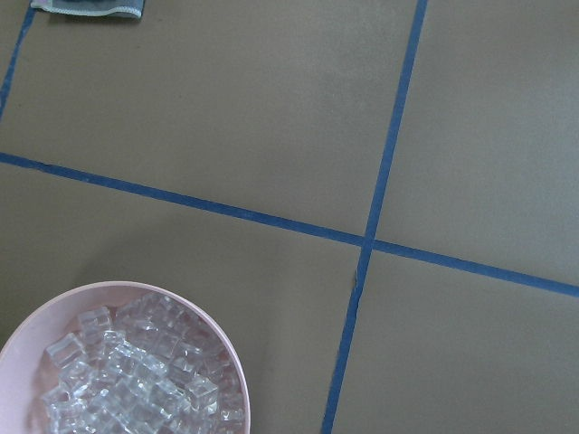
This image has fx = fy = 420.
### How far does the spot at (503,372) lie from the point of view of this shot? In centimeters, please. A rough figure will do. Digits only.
39

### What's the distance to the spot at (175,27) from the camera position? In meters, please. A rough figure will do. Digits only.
0.44

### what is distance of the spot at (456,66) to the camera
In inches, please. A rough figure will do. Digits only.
17

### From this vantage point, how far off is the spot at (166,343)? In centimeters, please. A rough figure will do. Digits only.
35

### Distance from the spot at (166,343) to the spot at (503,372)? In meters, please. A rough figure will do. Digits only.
0.31

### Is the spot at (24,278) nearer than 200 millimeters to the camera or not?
No.

